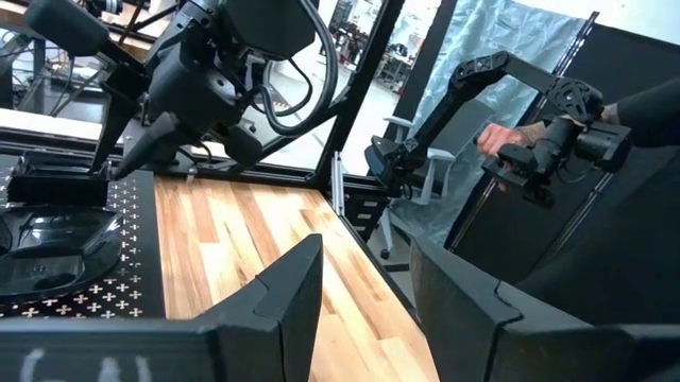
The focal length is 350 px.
distance from the surface at (302,175) to the surface at (510,293)	805 mm
the surface at (302,175) distance from viewpoint	860 mm
far object the surface at (97,278) vs the surface at (62,350)	the surface at (97,278)
real distance the surface at (5,174) to the surface at (62,350)	379 mm
deeper object, the surface at (5,174) vs the surface at (440,330)	the surface at (5,174)
the surface at (107,136) range from camera	276 mm
